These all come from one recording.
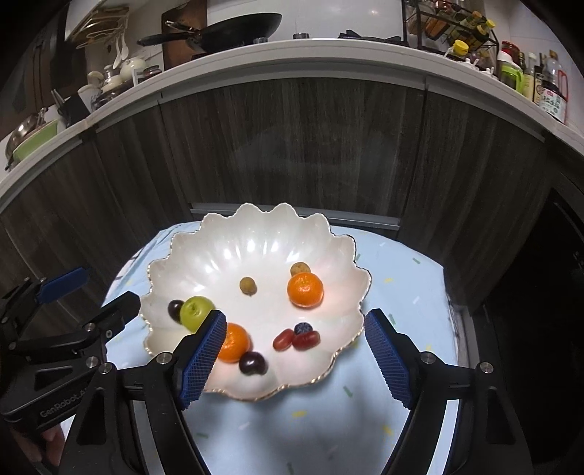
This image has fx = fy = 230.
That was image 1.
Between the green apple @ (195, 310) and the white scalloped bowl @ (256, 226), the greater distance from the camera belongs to the white scalloped bowl.
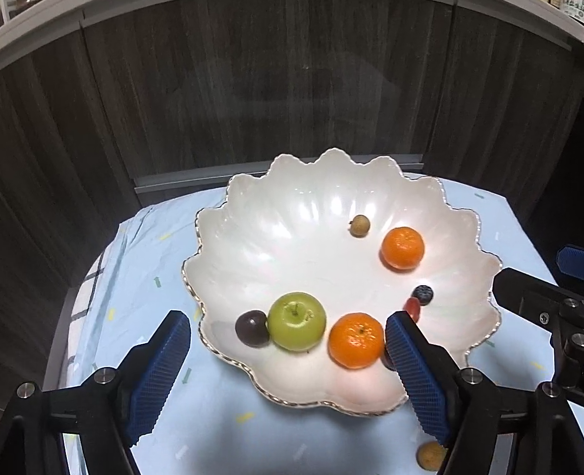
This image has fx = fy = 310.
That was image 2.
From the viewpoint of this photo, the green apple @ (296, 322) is 231 mm away.
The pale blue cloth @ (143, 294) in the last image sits 293 mm from the camera.
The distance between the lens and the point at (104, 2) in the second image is 281 mm.
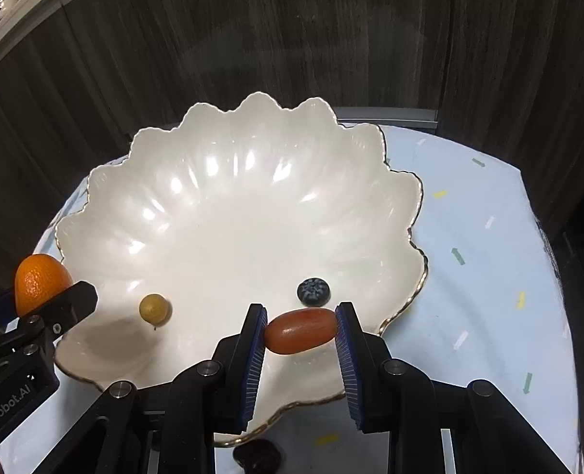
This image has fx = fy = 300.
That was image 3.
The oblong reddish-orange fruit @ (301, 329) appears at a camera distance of 111 mm.
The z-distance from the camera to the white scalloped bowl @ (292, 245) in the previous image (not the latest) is 336 mm.
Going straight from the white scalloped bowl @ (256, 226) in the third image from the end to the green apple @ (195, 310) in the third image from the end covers 166 mm.
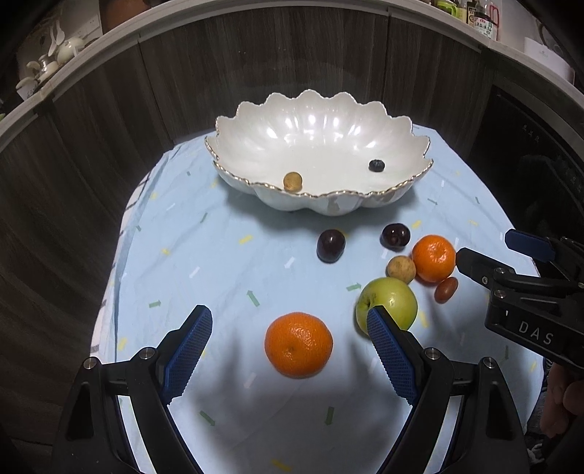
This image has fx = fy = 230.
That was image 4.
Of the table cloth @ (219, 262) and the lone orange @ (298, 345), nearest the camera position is the lone orange.
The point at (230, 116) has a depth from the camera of 492 mm.
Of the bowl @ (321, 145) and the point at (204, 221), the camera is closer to the point at (204, 221).
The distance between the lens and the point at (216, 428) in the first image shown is 181 mm.
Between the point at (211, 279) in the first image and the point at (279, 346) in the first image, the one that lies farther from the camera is the point at (211, 279) in the first image.
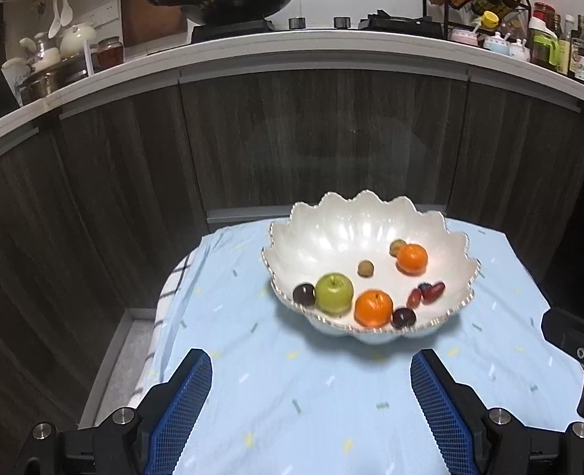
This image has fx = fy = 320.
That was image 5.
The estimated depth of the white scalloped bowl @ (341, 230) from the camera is 500 mm.
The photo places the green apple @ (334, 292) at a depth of 366 mm.
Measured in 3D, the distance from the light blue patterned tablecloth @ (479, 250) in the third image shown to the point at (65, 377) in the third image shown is 378 mm.
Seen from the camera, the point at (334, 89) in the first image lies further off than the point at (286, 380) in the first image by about 140 mm.
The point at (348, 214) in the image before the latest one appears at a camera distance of 243 mm.
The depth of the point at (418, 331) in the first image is 250 mm.
